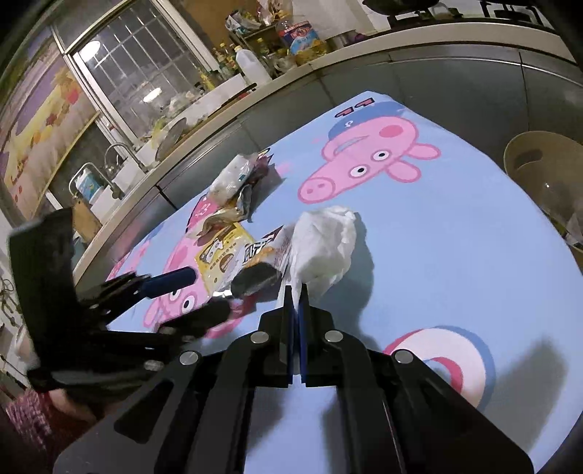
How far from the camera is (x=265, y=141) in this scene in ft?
2.62

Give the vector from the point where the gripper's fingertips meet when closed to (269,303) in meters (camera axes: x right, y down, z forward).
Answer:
(-0.021, 0.017, 0.051)

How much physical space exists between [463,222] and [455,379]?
0.10 metres

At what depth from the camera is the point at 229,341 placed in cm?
17.5

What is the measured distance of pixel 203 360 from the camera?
6.6 centimetres

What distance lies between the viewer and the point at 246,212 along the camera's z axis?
28.3 cm

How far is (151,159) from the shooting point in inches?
40.78

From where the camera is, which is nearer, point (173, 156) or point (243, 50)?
point (173, 156)

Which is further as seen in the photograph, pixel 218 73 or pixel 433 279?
pixel 218 73

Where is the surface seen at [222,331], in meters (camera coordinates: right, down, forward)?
(-0.065, 0.086, 0.187)

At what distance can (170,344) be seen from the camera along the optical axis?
0.10 meters

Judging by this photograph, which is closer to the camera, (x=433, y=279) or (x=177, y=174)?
(x=433, y=279)

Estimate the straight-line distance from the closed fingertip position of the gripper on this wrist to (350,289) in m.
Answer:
0.04

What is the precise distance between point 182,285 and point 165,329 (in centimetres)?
8.4

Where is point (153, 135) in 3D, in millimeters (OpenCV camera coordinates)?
(-812, -597, 1025)

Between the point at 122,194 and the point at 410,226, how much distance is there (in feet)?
4.39

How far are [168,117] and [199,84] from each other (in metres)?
0.28

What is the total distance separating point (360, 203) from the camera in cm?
19.7

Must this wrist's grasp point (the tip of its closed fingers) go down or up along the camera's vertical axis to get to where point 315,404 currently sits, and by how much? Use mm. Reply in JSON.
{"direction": "down", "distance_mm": 67}

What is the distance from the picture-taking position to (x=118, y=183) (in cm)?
101.0

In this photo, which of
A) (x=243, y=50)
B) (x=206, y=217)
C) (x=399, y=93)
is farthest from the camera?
(x=243, y=50)

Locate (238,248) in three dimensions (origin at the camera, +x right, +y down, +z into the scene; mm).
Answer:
(-61, 12, 245)

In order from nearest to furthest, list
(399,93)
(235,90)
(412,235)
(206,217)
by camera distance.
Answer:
(412,235) → (206,217) → (399,93) → (235,90)

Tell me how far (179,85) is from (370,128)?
1403 mm

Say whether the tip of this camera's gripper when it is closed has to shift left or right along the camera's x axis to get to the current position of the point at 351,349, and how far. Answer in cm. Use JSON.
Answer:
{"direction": "right", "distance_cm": 1.9}

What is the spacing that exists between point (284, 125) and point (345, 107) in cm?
48.3

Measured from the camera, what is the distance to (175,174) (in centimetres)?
71.6
